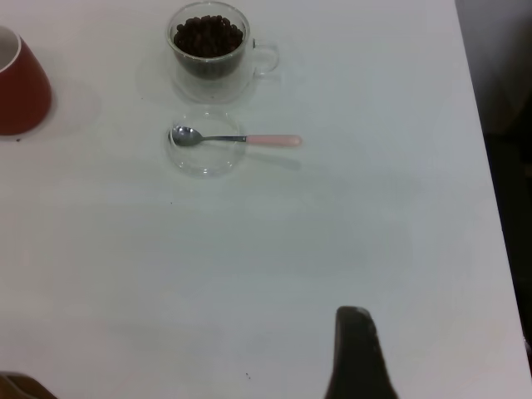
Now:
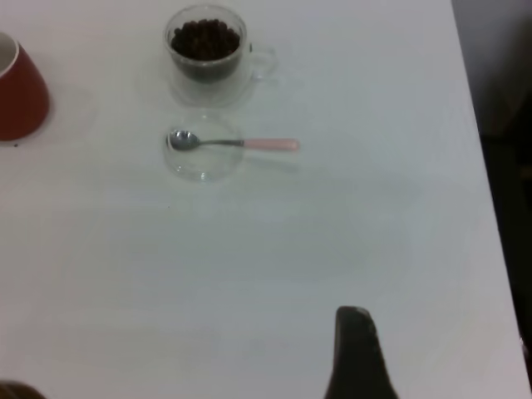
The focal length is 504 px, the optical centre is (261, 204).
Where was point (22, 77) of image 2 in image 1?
[24, 72]
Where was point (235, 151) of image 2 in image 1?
[238, 147]
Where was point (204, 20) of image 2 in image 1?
[207, 16]
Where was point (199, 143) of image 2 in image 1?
[201, 139]
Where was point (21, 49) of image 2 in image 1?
[23, 44]
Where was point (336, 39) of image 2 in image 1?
[339, 36]
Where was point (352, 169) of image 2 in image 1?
[355, 166]
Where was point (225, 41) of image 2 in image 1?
[228, 37]
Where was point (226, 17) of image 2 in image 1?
[229, 14]
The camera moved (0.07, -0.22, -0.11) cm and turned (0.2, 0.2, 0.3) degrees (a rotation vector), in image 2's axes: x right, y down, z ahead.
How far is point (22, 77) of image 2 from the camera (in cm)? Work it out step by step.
Match in image 1: (24, 72)
Lens distortion: small
Corrected for the turn = (24, 72) rotated by (-0.2, -0.2, -0.3) degrees = (21, 75)
Shift in y = 75 - 77 = -2 px, too small to triangulate
Depth ~ 50.3 cm
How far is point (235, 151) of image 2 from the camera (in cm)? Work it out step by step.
Match in image 1: (238, 147)
Lens distortion: small
Corrected for the turn = (238, 147) rotated by (-0.2, -0.2, -0.3) degrees = (236, 149)
Shift in y = 149 - 151 = -2 px, too small to triangulate
Depth ~ 54.7 cm
